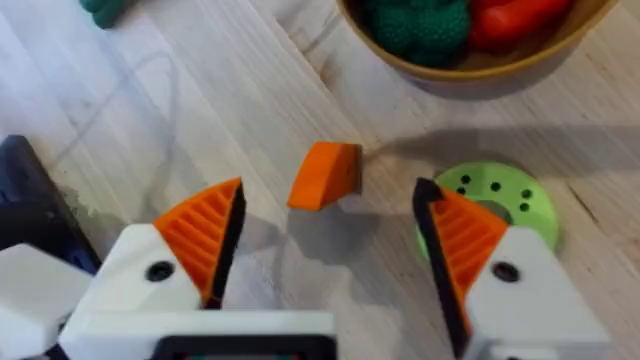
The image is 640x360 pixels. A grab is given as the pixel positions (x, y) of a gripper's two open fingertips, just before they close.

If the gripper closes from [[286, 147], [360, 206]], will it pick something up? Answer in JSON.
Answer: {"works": true}

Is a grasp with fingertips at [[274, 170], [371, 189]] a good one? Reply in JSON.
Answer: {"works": true}

